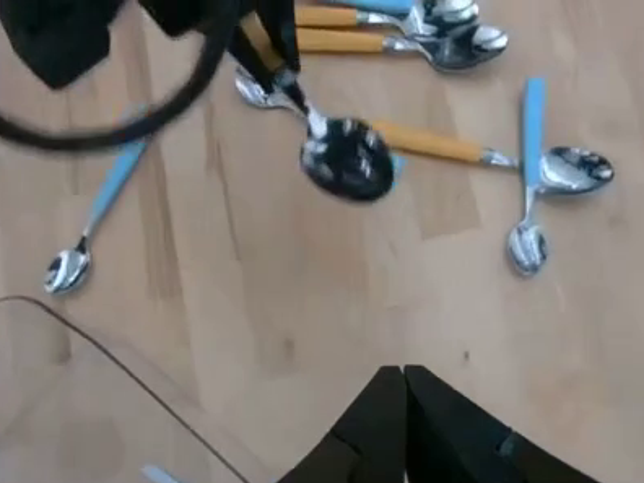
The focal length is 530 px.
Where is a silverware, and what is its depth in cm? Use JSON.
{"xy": [526, 243], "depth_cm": 38.3}
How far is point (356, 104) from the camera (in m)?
0.422
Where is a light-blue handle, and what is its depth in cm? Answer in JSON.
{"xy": [535, 83], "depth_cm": 40.6}
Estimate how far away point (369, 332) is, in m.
0.392
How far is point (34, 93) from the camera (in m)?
0.440
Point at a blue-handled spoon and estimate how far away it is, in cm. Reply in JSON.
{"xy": [70, 267], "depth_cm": 40.1}
